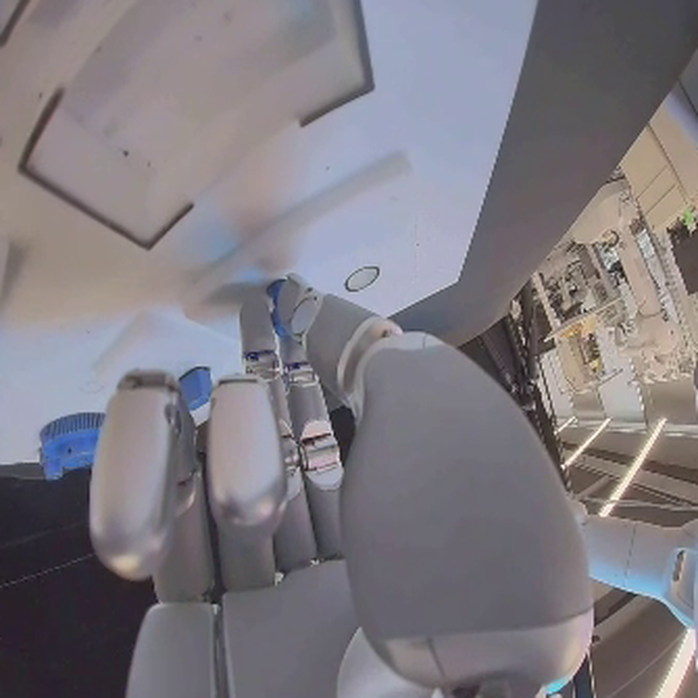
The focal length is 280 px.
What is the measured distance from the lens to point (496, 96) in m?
0.086

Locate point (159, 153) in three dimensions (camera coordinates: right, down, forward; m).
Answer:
(-0.040, -0.034, 0.048)

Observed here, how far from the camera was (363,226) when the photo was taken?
0.419 feet

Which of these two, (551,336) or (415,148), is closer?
(415,148)

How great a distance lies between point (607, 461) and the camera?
278.7 centimetres

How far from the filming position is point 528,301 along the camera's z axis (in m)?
0.578

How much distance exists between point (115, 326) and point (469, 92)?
16.3cm

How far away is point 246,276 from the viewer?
0.397 feet

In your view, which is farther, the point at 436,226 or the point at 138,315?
the point at 436,226

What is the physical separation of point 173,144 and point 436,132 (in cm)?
9.0

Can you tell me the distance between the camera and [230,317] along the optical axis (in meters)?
0.143

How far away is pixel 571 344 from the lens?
8.158ft

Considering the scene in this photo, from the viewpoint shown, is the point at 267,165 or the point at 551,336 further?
the point at 551,336

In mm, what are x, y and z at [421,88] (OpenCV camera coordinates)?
(22, -69, 76)

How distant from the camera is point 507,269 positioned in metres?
0.287

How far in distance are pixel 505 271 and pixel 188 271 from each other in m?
0.312

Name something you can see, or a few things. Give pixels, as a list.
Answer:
- board (442,61)
- gear (67,438)

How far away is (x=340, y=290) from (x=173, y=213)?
11.4cm
